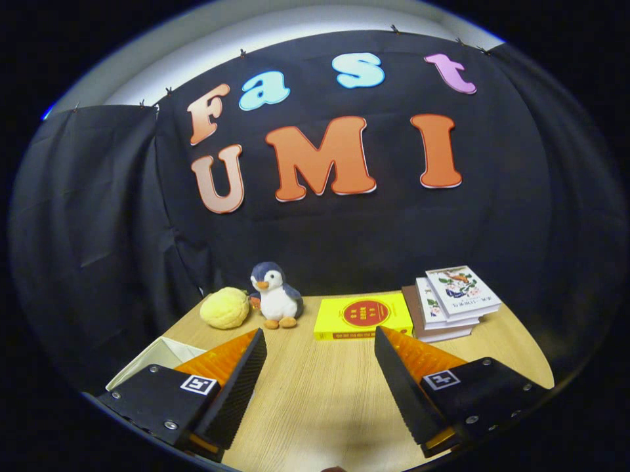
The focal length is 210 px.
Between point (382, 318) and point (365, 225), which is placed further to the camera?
point (365, 225)

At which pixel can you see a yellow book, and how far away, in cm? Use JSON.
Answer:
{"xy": [363, 316], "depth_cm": 49.4}

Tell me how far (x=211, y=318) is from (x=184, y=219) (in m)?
0.684

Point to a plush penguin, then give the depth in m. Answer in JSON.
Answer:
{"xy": [277, 295], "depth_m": 0.573}

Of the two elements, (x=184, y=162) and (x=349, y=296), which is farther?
(x=184, y=162)

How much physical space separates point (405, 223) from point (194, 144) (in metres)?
1.004

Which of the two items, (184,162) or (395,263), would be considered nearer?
(395,263)

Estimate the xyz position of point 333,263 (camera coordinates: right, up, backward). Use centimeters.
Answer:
(6.5, -11.4, -76.2)

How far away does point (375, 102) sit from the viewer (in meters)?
0.557

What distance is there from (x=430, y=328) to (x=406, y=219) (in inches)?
15.32

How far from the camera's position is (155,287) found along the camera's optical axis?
0.861 m

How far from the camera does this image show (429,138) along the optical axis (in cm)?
54.3

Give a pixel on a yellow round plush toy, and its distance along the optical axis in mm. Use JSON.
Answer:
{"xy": [225, 307], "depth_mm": 557}

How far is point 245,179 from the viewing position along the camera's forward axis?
2.585 feet

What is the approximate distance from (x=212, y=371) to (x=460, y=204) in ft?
2.432

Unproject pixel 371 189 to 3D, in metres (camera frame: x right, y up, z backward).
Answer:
(0.178, 0.171, -0.649)

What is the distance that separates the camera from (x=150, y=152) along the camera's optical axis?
91.2 cm

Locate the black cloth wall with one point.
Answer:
[107, 229]

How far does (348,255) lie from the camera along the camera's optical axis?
735mm

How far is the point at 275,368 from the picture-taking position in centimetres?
39.1

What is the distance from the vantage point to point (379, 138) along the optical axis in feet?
1.946
